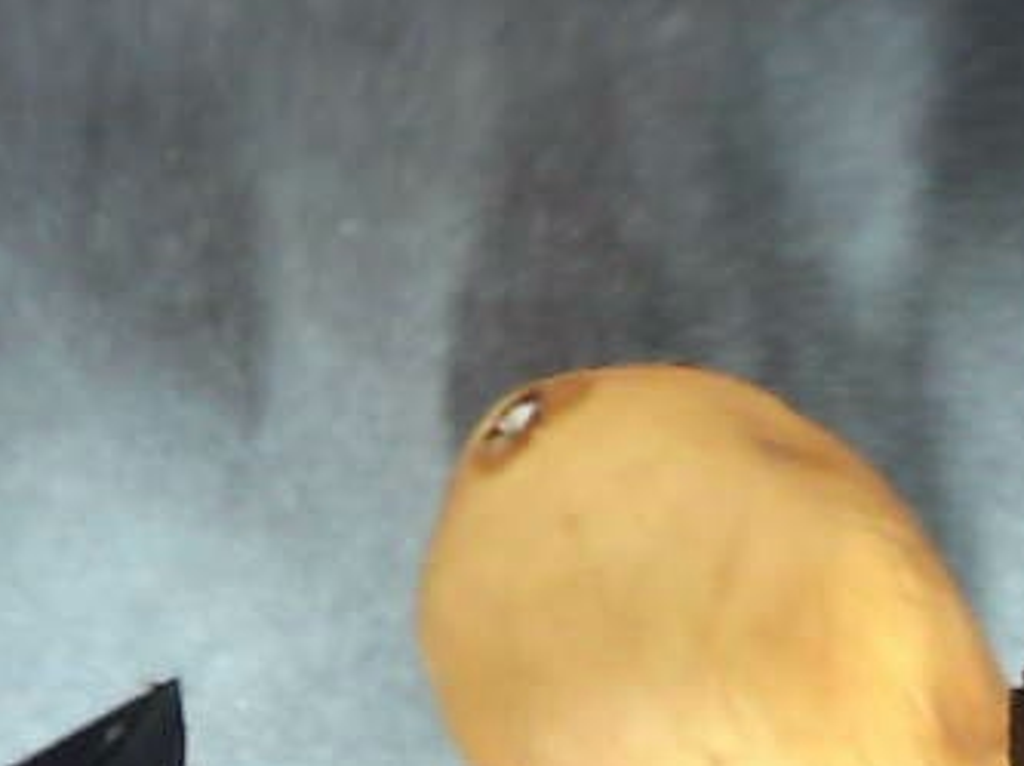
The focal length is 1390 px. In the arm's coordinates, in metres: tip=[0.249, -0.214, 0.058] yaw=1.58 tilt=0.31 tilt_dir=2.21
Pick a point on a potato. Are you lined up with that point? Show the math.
Potato: at (718, 684)
Spot straight below the gripper: (600, 724)
Gap right in the picture ≈ 0.010 m
Gap up in the picture ≈ 0.005 m
Picture right, in the arm's axes = (cos(yaw), sin(yaw)) = (cos(1.58), sin(1.58)) = (-0.009, 1.000)
Picture up, in the arm's axes = (-sin(yaw), cos(yaw)) = (-1.000, -0.009)
Move = gap right × picture right + gap up × picture up = 0.010 × (-0.009, 1.000) + 0.005 × (-1.000, -0.009) = (-0.005, 0.010) m
Goal = tip + move = (0.249, -0.214) + (-0.005, 0.010) = (0.244, -0.204) m
Length of the move = √((-0.005)² + 0.010²) = 0.011 m
Lined up (within 0.02 m)? 0.011 < 0.02, so yes
